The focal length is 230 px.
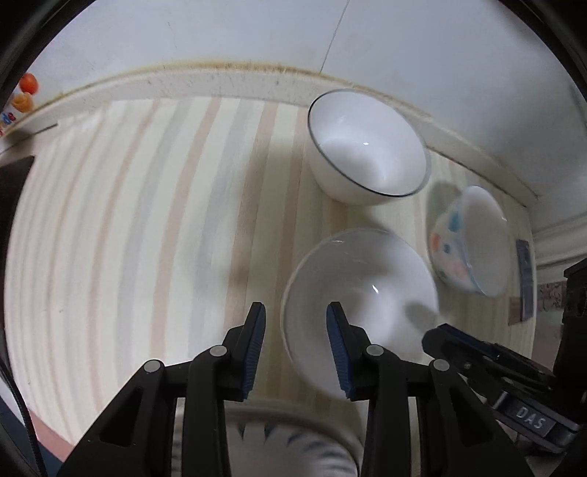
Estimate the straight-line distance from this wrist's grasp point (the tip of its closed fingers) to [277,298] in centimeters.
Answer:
4.3

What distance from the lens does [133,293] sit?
0.146 meters

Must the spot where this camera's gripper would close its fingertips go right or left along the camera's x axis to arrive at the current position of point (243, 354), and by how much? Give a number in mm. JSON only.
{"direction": "left", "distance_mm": 19}

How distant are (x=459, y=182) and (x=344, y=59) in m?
0.229

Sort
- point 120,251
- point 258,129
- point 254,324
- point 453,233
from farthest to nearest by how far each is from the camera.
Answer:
point 258,129
point 453,233
point 120,251
point 254,324

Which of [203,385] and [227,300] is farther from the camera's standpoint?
[227,300]

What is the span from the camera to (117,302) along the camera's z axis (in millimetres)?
141

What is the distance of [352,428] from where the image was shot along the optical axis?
0.525 feet

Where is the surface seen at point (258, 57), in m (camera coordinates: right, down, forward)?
(-0.037, -0.194, 0.164)

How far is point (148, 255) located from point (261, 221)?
0.098m

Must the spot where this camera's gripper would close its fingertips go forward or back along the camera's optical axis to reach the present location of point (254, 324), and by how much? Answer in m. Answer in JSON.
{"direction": "back", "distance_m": 0.034}

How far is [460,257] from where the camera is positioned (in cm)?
16.6

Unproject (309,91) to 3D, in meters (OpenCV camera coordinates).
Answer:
(0.015, -0.169, 0.198)

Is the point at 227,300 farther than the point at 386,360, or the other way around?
the point at 227,300

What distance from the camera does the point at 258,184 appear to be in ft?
0.609

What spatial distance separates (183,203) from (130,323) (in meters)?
0.111

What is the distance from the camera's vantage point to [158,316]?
0.148 meters

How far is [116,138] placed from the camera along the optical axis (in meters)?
0.164

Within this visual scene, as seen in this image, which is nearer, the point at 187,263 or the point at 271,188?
the point at 187,263

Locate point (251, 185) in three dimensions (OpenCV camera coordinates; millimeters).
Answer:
(-37, -54, 184)

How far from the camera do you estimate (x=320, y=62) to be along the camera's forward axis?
0.170 m

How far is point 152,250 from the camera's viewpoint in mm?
156

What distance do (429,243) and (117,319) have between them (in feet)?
1.018

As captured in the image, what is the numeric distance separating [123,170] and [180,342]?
0.167 m

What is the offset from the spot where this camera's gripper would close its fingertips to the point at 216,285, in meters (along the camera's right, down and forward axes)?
(-0.060, -0.007, 0.033)

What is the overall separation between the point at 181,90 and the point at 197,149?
0.097m

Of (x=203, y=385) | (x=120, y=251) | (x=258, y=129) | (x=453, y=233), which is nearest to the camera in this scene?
(x=203, y=385)
